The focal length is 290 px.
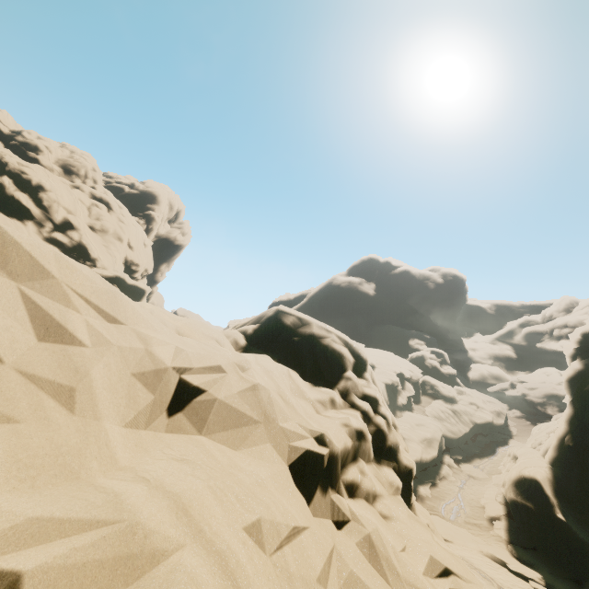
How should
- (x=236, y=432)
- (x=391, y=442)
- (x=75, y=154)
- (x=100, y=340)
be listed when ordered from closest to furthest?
(x=100, y=340) → (x=236, y=432) → (x=391, y=442) → (x=75, y=154)

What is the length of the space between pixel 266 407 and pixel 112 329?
2658 mm

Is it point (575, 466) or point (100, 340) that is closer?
point (100, 340)

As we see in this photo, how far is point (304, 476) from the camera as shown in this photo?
15.2 feet

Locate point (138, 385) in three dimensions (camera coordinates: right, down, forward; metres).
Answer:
(-1.91, 1.11, 3.61)

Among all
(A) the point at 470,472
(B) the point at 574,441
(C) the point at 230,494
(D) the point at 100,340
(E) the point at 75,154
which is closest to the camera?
(C) the point at 230,494

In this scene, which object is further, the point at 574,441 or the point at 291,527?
the point at 574,441

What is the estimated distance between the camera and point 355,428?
6445 millimetres

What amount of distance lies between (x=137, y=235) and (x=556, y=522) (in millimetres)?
59290

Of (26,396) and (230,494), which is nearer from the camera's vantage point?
(26,396)

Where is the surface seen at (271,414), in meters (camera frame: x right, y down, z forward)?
(-0.40, 2.02, 4.96)

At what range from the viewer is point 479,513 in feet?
86.4

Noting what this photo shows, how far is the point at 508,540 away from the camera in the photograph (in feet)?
76.2

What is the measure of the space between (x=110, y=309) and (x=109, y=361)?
894mm

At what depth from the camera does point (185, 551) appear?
2164mm

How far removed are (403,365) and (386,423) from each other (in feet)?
140

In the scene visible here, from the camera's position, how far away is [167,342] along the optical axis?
446cm

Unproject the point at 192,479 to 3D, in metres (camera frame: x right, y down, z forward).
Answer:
(-0.99, 1.80, 2.87)

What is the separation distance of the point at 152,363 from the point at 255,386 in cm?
181

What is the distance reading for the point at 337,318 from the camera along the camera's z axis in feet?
244

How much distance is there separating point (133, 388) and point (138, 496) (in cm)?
143

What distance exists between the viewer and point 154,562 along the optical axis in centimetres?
204

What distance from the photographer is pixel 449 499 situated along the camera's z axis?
2806cm
